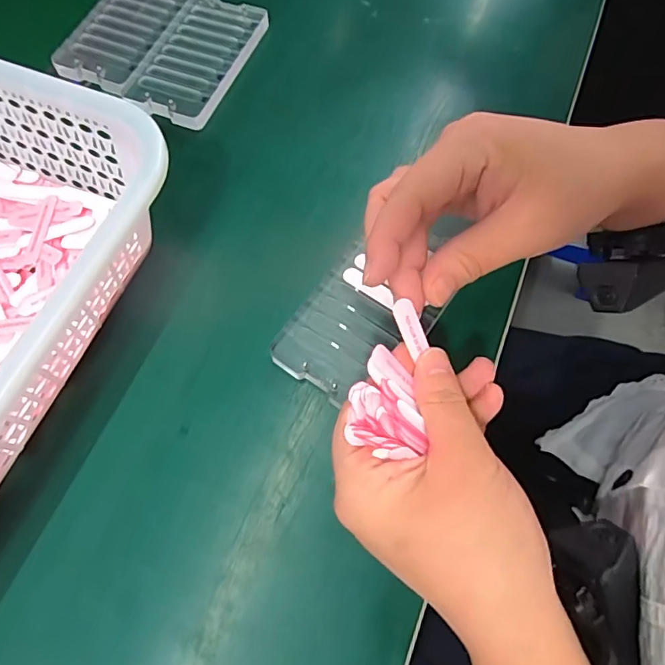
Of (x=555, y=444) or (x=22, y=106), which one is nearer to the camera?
(x=22, y=106)

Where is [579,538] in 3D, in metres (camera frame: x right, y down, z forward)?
(0.113, 0.094, 0.240)

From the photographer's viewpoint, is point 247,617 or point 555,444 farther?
point 555,444

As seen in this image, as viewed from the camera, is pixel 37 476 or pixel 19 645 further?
pixel 37 476

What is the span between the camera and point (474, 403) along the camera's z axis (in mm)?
239

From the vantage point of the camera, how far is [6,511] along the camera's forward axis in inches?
10.28

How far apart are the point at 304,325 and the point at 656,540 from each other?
0.190 meters

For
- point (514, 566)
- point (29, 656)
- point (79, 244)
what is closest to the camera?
point (514, 566)

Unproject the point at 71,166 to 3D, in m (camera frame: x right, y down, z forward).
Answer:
(-0.166, -0.105, 0.301)

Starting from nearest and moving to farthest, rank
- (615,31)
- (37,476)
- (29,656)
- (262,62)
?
(29,656), (37,476), (262,62), (615,31)

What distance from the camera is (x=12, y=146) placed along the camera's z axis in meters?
0.309

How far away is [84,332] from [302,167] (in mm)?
175

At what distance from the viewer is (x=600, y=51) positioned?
60.3 centimetres

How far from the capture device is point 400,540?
0.196 meters

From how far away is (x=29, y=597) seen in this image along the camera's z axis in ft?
0.794

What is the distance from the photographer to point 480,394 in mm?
237

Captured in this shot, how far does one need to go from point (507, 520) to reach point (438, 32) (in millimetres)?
356

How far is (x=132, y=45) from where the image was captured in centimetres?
36.7

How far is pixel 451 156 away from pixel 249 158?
0.568 feet

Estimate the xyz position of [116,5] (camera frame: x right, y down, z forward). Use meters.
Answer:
(-0.175, -0.264, 0.380)

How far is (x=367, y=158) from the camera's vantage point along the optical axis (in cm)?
33.4

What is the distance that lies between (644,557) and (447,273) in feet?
0.496

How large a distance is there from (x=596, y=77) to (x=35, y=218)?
0.637m
